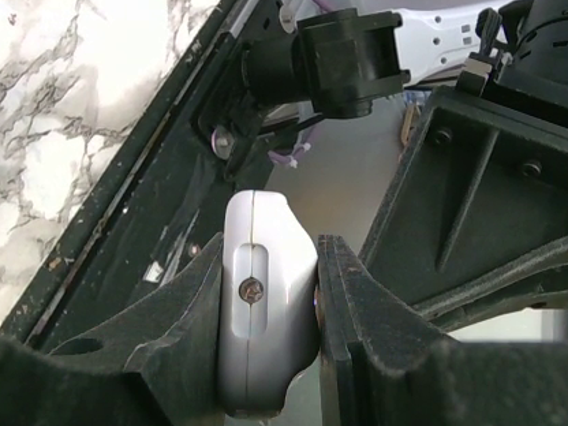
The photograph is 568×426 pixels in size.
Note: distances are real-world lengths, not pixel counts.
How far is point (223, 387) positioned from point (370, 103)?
36.4 cm

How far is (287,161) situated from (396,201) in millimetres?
396

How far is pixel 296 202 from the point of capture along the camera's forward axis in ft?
1.917

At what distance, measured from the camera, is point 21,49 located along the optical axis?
0.320 m

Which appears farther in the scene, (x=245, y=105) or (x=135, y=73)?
(x=245, y=105)

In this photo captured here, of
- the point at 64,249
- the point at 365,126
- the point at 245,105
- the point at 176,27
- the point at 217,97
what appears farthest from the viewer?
the point at 365,126

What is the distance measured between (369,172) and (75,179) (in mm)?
483

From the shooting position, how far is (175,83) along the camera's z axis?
0.433m

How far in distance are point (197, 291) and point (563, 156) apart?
11.9cm

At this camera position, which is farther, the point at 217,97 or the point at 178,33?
the point at 217,97

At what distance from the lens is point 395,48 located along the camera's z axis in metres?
0.428

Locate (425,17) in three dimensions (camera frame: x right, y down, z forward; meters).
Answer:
(0.117, -0.162, 0.427)

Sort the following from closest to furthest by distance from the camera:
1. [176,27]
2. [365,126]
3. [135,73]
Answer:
[135,73] → [176,27] → [365,126]

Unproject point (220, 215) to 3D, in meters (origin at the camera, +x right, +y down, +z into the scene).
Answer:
(-0.055, 0.001, 0.474)

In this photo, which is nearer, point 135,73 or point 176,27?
point 135,73

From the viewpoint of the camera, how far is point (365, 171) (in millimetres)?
745

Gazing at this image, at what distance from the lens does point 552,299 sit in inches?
7.29

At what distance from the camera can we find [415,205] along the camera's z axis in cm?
16.6

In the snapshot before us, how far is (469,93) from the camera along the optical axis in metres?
0.171

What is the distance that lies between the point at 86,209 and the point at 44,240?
0.037 m

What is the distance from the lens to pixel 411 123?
34.02 inches

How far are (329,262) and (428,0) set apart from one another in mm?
702

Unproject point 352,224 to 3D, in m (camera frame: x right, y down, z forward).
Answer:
(0.091, 0.015, 0.708)
